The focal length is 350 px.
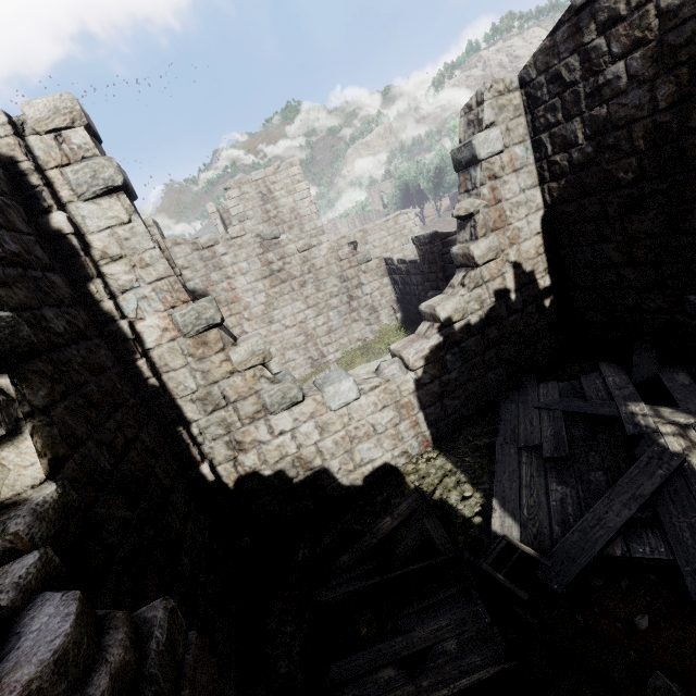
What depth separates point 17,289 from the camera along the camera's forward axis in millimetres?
3596

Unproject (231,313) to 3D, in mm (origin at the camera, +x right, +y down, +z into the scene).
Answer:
(-4937, -1447, 14695)

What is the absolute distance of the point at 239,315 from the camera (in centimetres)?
1481

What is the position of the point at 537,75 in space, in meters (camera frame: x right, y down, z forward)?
(3.60, -5.17, 6.61)

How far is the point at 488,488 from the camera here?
19.7 ft

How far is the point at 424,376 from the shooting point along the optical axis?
7320 millimetres

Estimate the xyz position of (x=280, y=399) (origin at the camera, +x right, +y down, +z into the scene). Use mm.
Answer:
(-1247, 947, 6383)

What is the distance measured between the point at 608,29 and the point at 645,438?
630 centimetres

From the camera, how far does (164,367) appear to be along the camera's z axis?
5.79 meters

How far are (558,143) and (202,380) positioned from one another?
807cm

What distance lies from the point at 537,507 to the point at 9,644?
18.5 feet

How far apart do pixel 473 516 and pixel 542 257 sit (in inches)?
227

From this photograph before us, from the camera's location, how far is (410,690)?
12.3 ft

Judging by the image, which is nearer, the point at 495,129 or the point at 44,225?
the point at 44,225

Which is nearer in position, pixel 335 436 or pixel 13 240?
pixel 13 240

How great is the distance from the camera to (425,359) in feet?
23.6

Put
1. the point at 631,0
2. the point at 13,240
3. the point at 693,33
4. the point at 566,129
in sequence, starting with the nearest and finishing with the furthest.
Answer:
1. the point at 13,240
2. the point at 693,33
3. the point at 631,0
4. the point at 566,129

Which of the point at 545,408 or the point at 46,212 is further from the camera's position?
the point at 545,408

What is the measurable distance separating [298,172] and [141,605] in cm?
1965

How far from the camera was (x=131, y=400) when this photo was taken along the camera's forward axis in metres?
5.02

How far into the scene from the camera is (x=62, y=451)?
10.2 ft

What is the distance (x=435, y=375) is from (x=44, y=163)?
7390 mm

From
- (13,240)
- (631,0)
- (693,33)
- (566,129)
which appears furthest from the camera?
(566,129)
